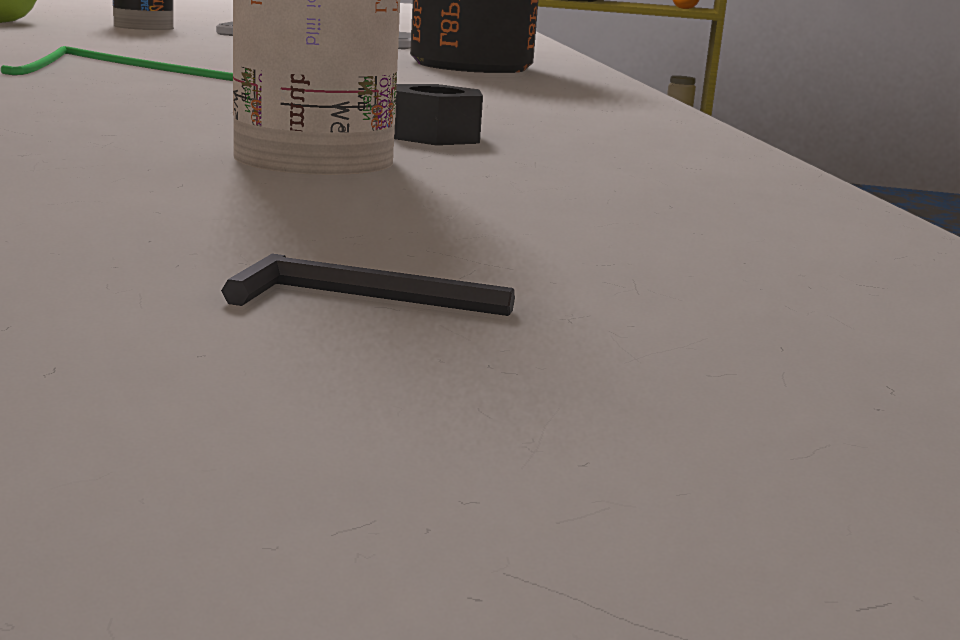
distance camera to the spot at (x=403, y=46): 877 millimetres
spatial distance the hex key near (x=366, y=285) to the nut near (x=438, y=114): 216 millimetres
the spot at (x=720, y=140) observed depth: 530 millimetres
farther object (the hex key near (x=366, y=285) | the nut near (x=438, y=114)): The nut
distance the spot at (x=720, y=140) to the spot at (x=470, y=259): 272 millimetres
